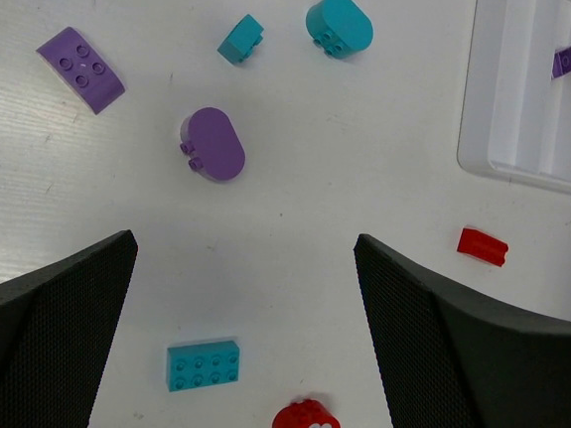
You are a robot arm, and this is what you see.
Tell me the distance from the camera to the teal brick located at x=199, y=365. Measure in cm. Somewhere near 33.8 cm.
quick check: the small purple brick located at x=71, y=56 left or right of the tool tip Pretty sure it's left.
Is the teal brick located at x=199, y=365 right of the gripper or left of it? Should be left.
Going 30 cm along the direction the fingers point: short of the small purple brick located at x=71, y=56 still? (Y/N) N.
